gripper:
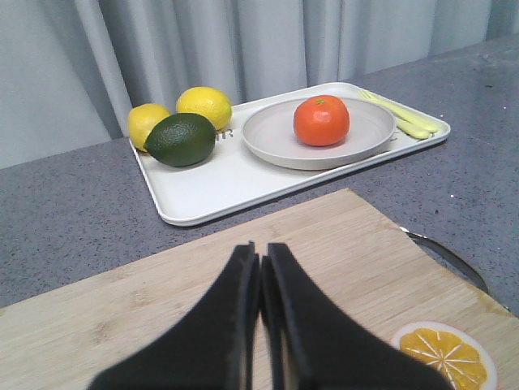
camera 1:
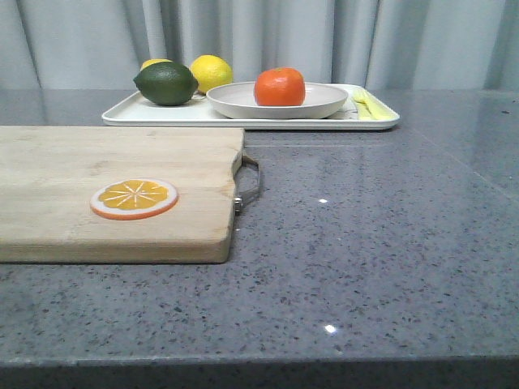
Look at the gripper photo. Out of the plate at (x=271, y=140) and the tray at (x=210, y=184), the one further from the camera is the plate.
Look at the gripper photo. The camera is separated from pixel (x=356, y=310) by 27 centimetres.
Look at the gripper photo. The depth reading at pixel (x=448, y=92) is 64 centimetres.
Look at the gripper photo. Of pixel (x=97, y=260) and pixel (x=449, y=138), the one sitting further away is pixel (x=449, y=138).
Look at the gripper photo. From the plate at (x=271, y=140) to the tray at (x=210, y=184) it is 13 centimetres.
